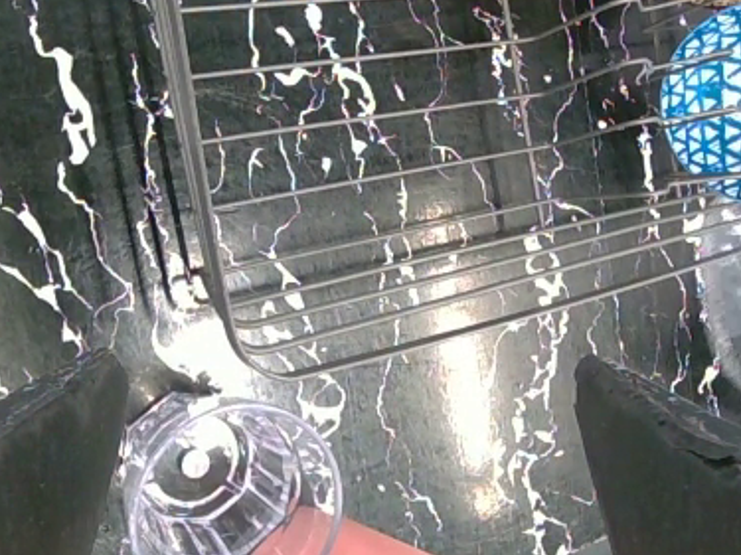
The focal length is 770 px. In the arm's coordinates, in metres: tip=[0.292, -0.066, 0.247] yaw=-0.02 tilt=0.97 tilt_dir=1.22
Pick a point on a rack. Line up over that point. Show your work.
Rack: at (411, 95)
Spot straight below the gripper: (145, 316)
Gap right in the image ≈ 0.140 m
Gap up in the image ≈ 0.121 m
Image right, in the arm's axes = (cos(yaw), sin(yaw)) = (cos(-0.02), sin(-0.02)) = (1.000, -0.020)
Image up, in the arm's axes = (-sin(yaw), cos(yaw)) = (0.020, 1.000)
Move = gap right × image right + gap up × image up = 0.140 × (1.000, -0.020) + 0.121 × (0.020, 1.000) = (0.142, 0.118) m
Target = tip + move = (0.292, -0.066) + (0.142, 0.118) = (0.434, 0.052) m
Length of the move = √(0.142² + 0.118²) = 0.185 m
Lined up before moving (within 0.02 m)? 0.185 ≥ 0.02, so no
